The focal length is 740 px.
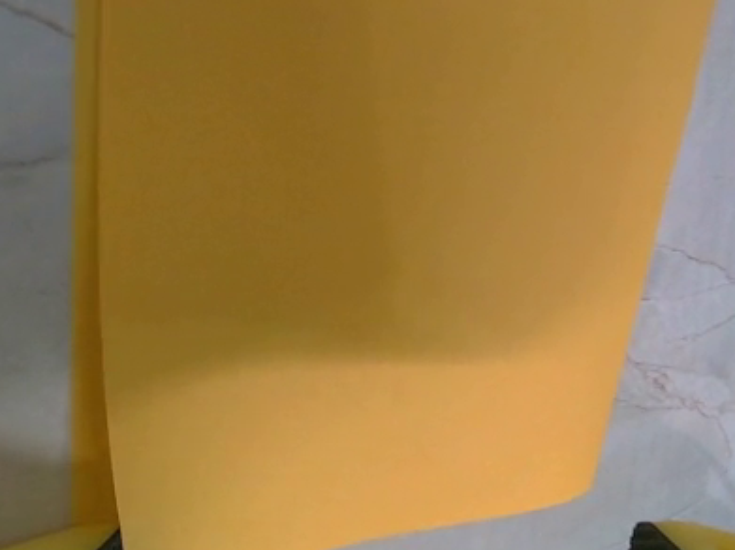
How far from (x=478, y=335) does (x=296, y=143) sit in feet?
0.17

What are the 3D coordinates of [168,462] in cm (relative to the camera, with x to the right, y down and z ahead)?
(-2.6, 2.4, 9.5)

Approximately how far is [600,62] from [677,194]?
1.62 inches

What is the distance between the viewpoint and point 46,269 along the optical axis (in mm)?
76

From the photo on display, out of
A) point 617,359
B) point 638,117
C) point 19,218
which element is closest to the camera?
point 19,218

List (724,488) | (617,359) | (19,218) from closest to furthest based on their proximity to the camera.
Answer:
1. (19,218)
2. (617,359)
3. (724,488)

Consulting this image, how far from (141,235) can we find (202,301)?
12 millimetres

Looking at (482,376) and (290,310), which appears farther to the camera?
(482,376)

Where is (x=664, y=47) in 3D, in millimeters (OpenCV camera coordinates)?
(48, -37, 119)

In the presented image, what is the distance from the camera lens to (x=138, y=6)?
0.07 m

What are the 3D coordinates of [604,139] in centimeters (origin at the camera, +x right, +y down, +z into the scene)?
(3.9, -2.2, 12.0)

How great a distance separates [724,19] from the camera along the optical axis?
0.13 m

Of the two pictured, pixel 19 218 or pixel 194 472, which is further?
pixel 194 472

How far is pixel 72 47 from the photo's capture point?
2.72 inches

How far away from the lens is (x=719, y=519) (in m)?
0.23

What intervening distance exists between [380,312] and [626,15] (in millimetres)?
59

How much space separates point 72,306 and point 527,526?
116 mm

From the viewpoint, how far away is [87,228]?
7.7cm

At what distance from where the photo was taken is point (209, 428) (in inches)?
3.82

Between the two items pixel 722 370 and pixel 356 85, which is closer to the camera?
pixel 356 85

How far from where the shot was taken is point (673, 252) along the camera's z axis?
14.9 cm

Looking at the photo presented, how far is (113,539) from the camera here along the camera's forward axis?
0.08 m

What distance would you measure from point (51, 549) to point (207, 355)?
2.7 centimetres
